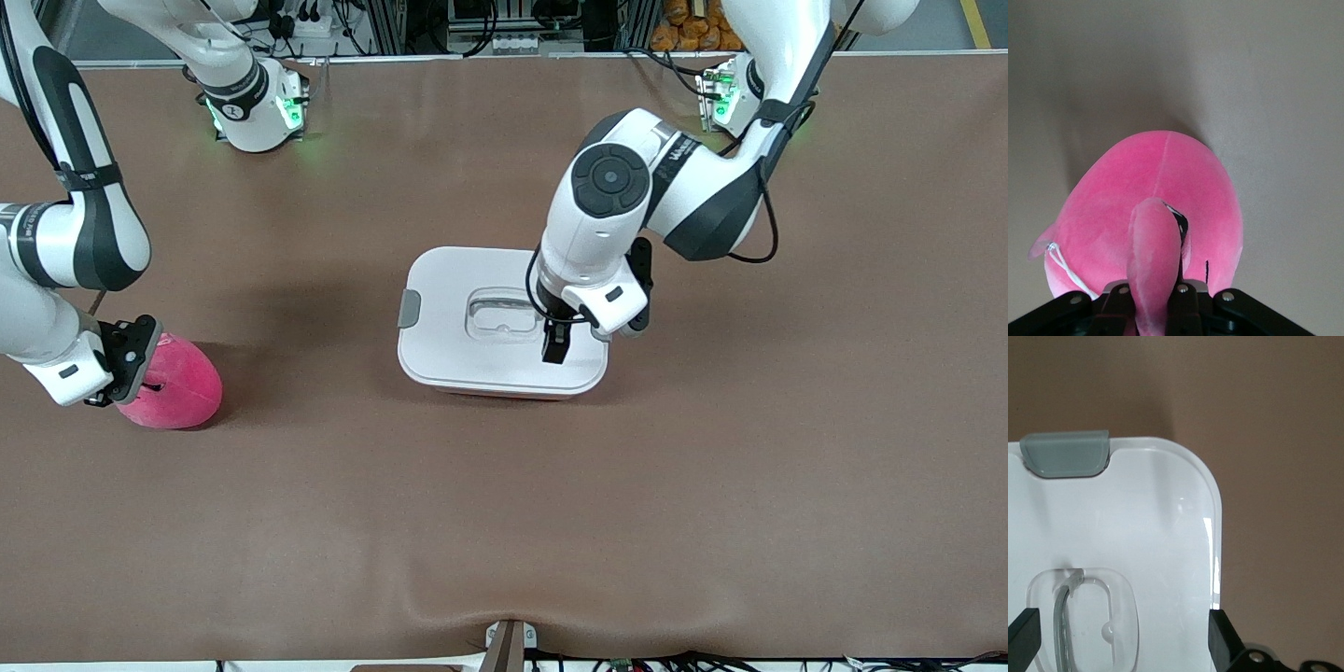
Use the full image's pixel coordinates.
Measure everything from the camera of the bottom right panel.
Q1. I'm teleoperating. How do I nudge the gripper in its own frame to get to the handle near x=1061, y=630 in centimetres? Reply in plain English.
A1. 6 centimetres to the left, 4 centimetres down and 7 centimetres forward in the hand's frame.

